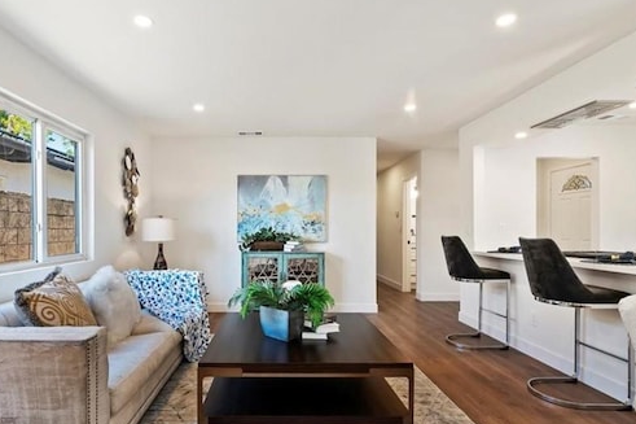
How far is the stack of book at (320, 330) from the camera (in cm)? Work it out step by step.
Opposite edges: (301, 332), (339, 328)
Real span ≈ 25.2 cm
Span in pixels = √((339 - 301)² + (332 - 328)²) = 38 px
Focal length ≈ 390 px
Distance from the camera = focal length · real span / span in pixels = 390 · 25.2 / 38 = 258.6 cm
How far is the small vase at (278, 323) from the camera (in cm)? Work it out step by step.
Opposite edges: (259, 323), (303, 323)
Real span ≈ 27.8 cm
Span in pixels = 303 - 259 = 44 px
Distance from the camera = focal length · real span / span in pixels = 390 · 27.8 / 44 = 246.4 cm
